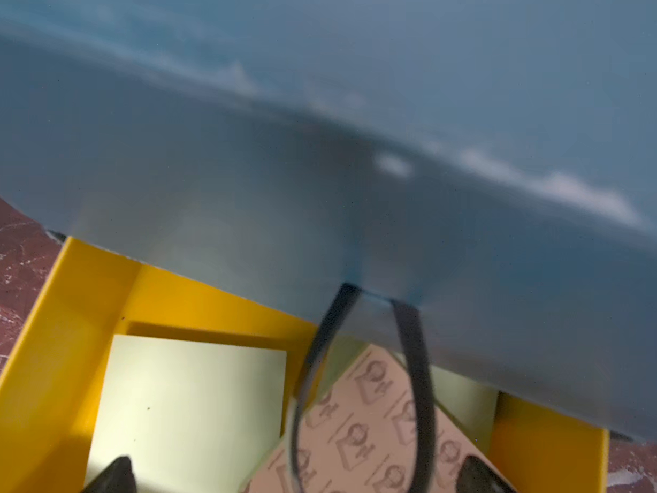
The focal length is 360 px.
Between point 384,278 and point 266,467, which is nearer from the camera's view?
point 384,278

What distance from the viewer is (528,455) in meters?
0.142

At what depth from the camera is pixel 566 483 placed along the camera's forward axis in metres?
0.124

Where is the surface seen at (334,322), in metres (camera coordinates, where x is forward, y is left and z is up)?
(0.065, -0.001, -0.013)

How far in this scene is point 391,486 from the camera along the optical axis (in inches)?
5.56

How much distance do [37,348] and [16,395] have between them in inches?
0.54

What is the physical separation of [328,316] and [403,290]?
0.046ft

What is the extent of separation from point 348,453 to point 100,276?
11.6 centimetres

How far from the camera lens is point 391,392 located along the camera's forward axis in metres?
0.147

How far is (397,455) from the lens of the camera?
143 millimetres

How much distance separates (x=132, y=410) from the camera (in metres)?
0.138

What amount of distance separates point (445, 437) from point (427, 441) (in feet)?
0.354

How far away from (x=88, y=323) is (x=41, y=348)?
0.080 ft

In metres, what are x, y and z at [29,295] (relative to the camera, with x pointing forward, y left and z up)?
(0.227, 0.206, -0.031)

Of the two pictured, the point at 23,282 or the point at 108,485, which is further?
the point at 23,282

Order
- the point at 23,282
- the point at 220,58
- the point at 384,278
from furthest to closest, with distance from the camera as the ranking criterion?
1. the point at 23,282
2. the point at 384,278
3. the point at 220,58

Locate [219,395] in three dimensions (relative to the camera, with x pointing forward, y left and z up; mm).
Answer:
(146, 47, -59)

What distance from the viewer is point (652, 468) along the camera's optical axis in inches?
10.29

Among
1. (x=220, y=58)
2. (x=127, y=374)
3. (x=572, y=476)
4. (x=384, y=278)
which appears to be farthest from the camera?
(x=127, y=374)

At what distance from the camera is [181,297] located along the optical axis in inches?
6.35

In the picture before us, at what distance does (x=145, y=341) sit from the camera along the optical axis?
0.147 meters

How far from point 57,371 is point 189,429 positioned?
0.054m

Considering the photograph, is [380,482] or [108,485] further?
[380,482]
